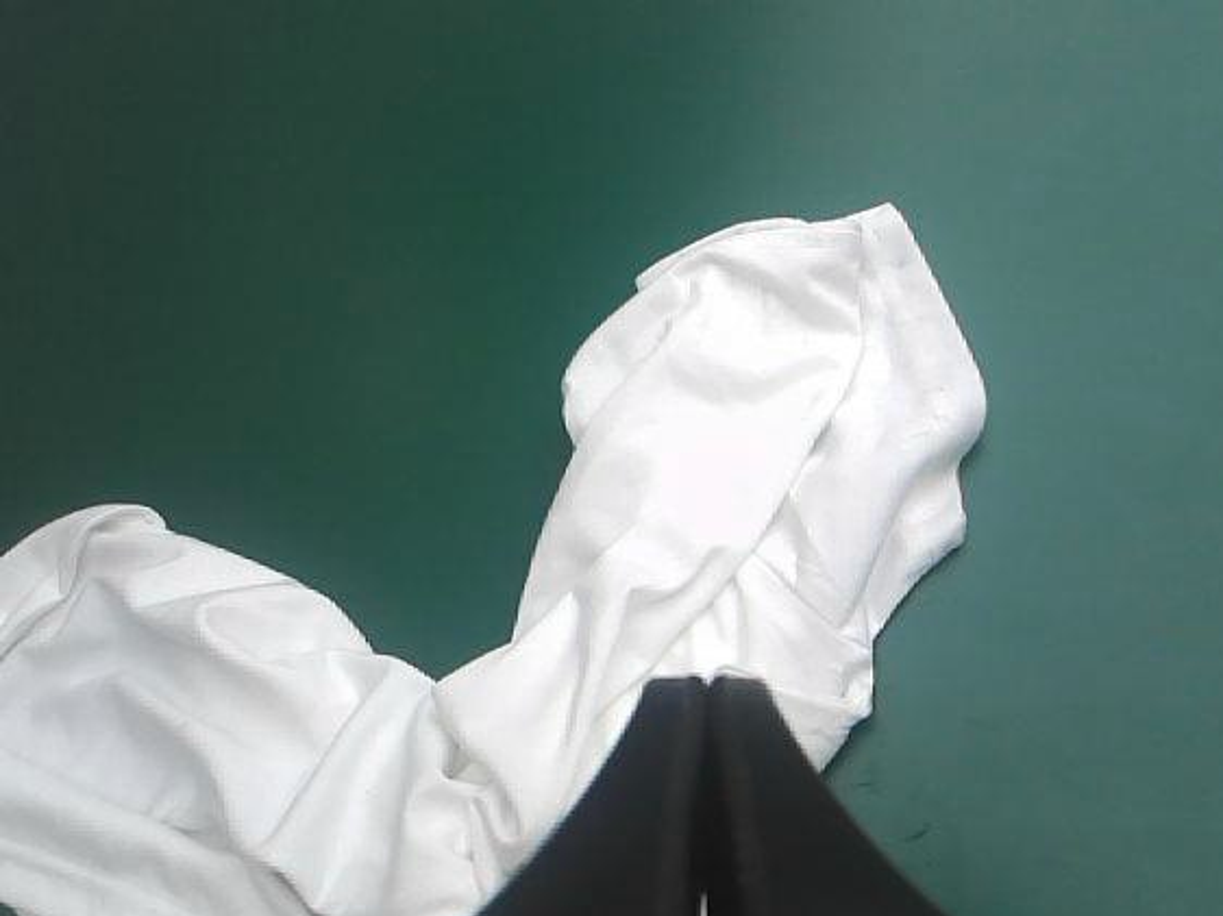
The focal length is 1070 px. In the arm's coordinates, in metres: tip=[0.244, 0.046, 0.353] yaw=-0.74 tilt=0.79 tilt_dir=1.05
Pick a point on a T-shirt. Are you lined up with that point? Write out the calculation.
T-shirt: at (740, 436)
Going straight down, the gripper lands at: (860, 878)
Gap right in the picture ≈ -0.039 m
Gap up in the picture ≈ 0.164 m
Picture right, in the arm's axes = (cos(yaw), sin(yaw)) = (cos(-0.74), sin(-0.74)) = (0.738, -0.674)
Picture up, in the arm's axes = (-sin(yaw), cos(yaw)) = (0.674, 0.738)
Move = gap right × picture right + gap up × picture up = -0.039 × (0.738, -0.674) + 0.164 × (0.674, 0.738) = (0.082, 0.147) m
Goal = tip + move = (0.244, 0.046) + (0.082, 0.147) = (0.326, 0.193) m
Length of the move = √(0.082² + 0.147²) = 0.168 m
Lined up (within 0.02 m)? 0.168 ≥ 0.02, so no
